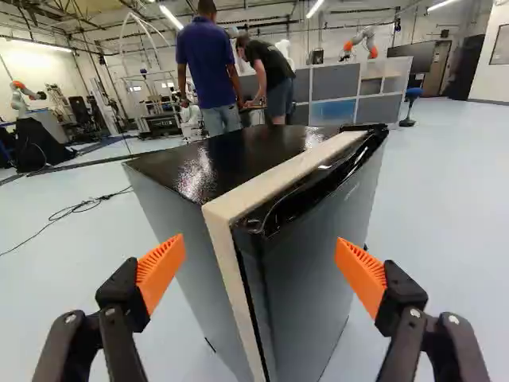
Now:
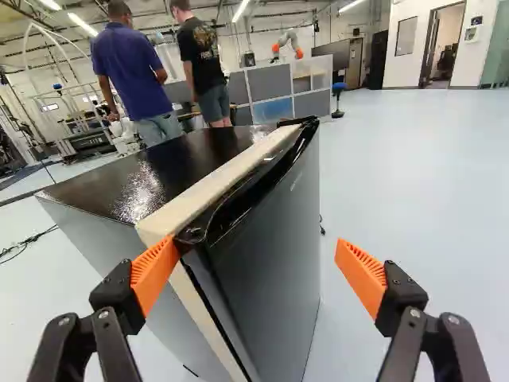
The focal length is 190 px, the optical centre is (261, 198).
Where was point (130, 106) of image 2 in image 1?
[201, 95]
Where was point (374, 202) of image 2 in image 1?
[434, 229]
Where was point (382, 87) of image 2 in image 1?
[468, 99]
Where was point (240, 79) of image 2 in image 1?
[304, 77]
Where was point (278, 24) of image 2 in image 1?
[355, 21]
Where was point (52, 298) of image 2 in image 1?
[112, 249]
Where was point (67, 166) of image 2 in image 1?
[141, 141]
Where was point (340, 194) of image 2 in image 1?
[393, 212]
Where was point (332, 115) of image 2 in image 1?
[400, 123]
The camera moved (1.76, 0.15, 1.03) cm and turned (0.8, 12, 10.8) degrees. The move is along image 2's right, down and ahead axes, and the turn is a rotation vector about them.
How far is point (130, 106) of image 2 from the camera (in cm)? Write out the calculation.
Same point in image 1: (201, 95)
Lens distortion: small
Without the rotation = (201, 95) rotated by (-0.8, -12, -10.8) degrees = (133, 106)
Disparity in x = 133 - 130 = 3 px, too small to triangulate
Estimated depth ≈ 162.4 cm
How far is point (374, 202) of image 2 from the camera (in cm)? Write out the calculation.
Same point in image 1: (434, 229)
Lens distortion: small
Without the rotation = (434, 229) rotated by (-0.8, -12, -10.8) degrees = (375, 202)
Disparity in x = 375 - 374 = 1 px, too small to triangulate
Estimated depth ≈ 143.8 cm
